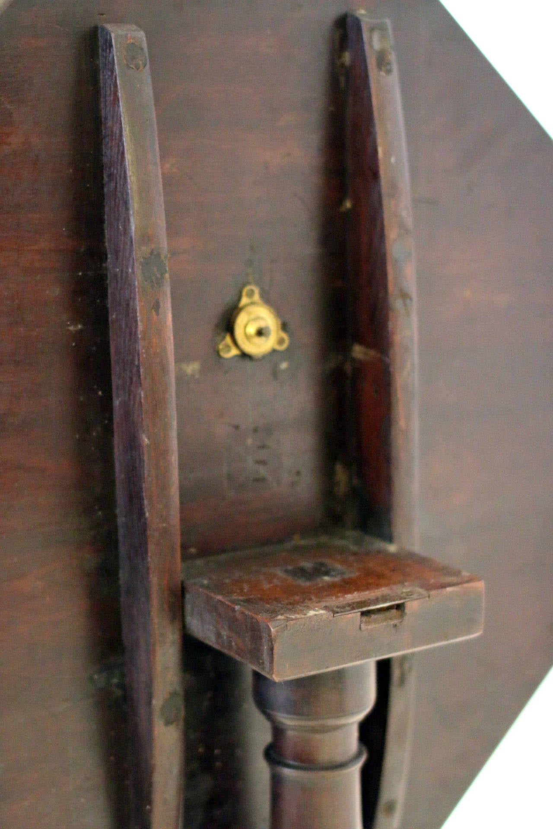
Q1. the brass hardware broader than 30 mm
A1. yes

